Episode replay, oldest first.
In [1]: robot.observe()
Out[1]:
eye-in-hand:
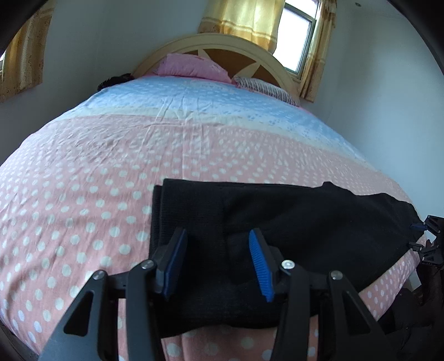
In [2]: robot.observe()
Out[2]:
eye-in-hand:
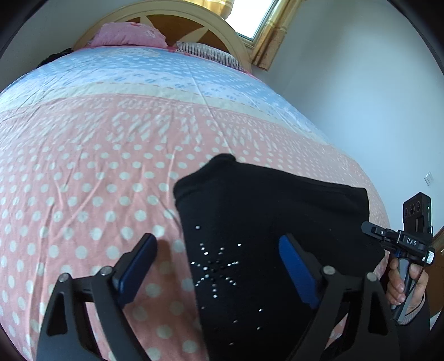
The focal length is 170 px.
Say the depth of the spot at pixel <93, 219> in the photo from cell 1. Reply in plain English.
It's roughly 4.7 inches from the lens.
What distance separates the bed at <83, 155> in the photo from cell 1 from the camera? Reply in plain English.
Somewhere near 6.9 inches.
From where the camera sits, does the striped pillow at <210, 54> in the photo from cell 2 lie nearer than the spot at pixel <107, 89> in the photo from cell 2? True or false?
false
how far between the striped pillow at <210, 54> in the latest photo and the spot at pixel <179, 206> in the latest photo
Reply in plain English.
Around 57.7 inches, point to point.
